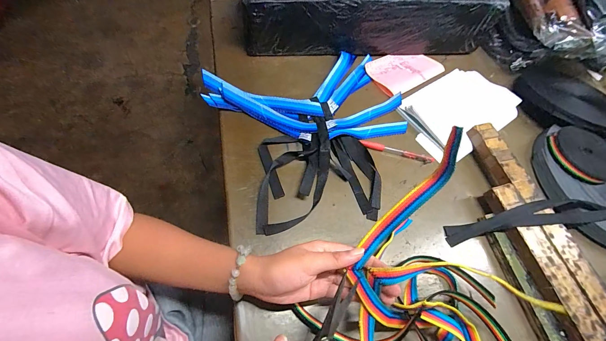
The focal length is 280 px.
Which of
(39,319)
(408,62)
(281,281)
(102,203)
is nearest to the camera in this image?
(39,319)

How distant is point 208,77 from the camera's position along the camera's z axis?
480mm

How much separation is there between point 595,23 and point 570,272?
1.477 feet

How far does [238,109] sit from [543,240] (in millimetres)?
509

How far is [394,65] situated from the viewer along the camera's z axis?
1.928 ft

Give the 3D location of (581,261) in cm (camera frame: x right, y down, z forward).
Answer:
(38.2, 12.5, 37.9)

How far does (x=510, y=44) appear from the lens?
0.623 m

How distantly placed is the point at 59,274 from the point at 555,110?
0.750 metres

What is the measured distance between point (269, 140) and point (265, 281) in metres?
0.248

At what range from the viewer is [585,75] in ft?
2.276

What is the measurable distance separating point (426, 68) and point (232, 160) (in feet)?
1.474

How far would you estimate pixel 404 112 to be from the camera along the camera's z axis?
0.520 meters

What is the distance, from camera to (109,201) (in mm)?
323

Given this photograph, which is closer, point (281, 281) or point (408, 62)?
point (281, 281)

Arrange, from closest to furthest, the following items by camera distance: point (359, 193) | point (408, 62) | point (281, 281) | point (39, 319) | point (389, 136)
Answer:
point (39, 319) < point (281, 281) < point (359, 193) < point (389, 136) < point (408, 62)

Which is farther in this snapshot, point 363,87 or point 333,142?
point 363,87

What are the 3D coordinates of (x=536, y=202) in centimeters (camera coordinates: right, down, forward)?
(35.1, 4.8, 41.4)

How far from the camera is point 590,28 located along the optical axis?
0.499 m

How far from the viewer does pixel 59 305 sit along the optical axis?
202 mm

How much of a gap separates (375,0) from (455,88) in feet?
0.805

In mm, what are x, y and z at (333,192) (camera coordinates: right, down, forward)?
(48, 34, 433)

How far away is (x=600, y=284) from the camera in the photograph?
14.40 inches

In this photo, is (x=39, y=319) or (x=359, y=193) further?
(x=359, y=193)
